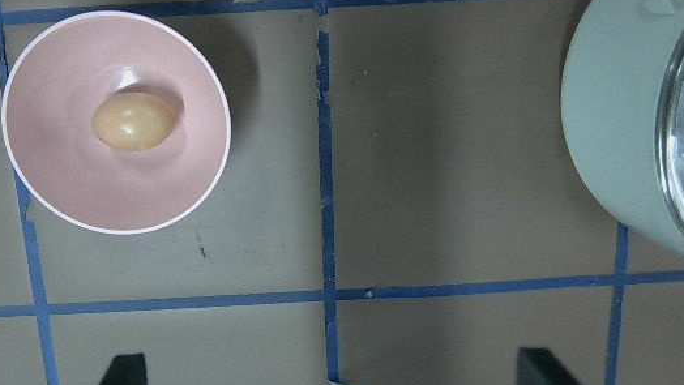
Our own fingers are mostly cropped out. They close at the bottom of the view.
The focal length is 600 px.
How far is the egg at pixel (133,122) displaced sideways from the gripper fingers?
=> Just about 0.115 m left.
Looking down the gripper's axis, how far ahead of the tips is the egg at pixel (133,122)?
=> Approximately 0.269 m.
